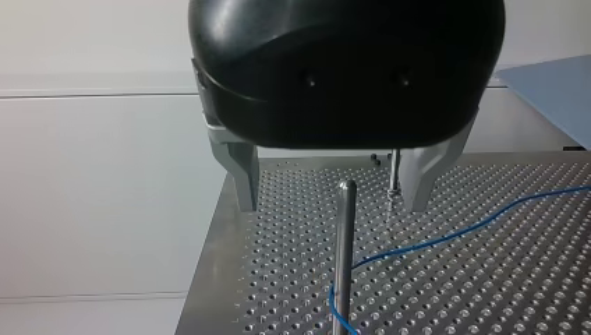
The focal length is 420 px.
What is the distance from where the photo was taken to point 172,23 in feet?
3.975

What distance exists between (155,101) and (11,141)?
430mm

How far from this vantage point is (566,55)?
1246mm

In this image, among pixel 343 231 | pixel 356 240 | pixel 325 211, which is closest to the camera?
pixel 343 231

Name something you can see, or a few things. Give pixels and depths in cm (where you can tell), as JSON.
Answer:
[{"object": "upright post", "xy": [344, 258], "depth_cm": 27.3}, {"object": "blue cable", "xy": [452, 235]}]

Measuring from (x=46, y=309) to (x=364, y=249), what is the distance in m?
1.336

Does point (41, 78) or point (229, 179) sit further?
point (41, 78)

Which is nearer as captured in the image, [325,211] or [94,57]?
[325,211]

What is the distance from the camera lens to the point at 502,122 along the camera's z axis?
47.53 inches

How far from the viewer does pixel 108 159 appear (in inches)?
47.90

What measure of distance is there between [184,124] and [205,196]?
0.226m

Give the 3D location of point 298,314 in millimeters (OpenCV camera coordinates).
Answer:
(-1, 119, 379)

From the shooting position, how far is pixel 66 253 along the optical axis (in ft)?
4.421

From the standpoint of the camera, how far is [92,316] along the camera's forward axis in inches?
54.00

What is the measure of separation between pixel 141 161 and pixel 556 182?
3.363 ft

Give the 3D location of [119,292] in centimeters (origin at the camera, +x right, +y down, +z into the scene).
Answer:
(-60.2, 37.0, 141.2)

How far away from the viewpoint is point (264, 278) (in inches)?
17.02

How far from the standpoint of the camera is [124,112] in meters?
1.160
